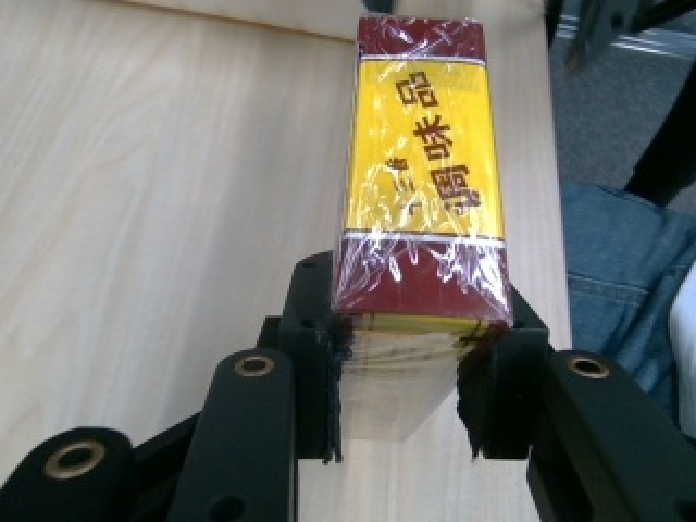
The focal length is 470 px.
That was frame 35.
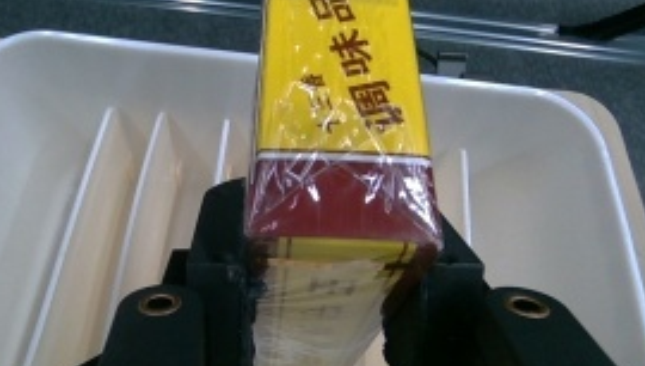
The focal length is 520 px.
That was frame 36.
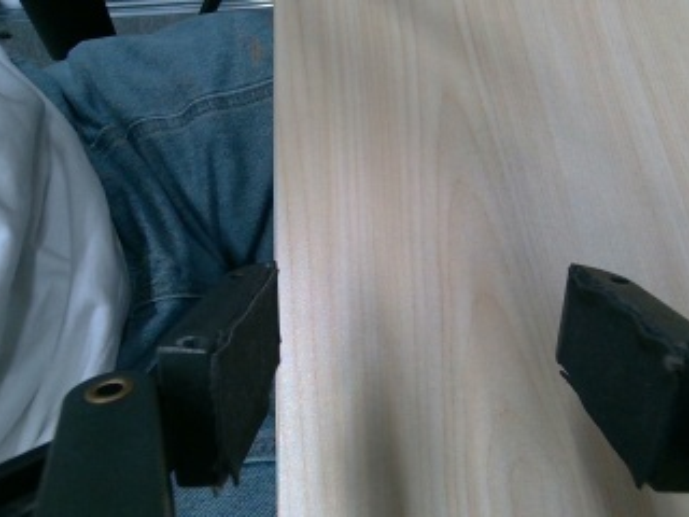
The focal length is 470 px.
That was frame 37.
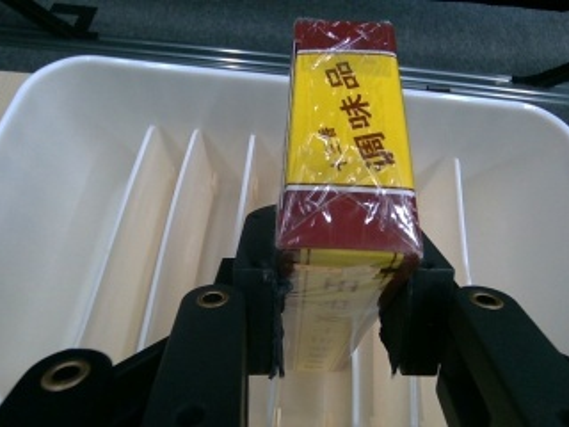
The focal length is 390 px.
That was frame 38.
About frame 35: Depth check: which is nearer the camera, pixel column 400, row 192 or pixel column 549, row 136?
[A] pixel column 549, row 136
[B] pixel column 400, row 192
[B]
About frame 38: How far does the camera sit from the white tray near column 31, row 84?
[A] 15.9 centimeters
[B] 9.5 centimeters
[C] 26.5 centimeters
[A]
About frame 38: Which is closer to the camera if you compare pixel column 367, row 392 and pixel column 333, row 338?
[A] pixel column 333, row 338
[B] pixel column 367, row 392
[A]
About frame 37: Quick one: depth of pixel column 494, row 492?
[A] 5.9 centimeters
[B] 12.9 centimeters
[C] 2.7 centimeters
[B]
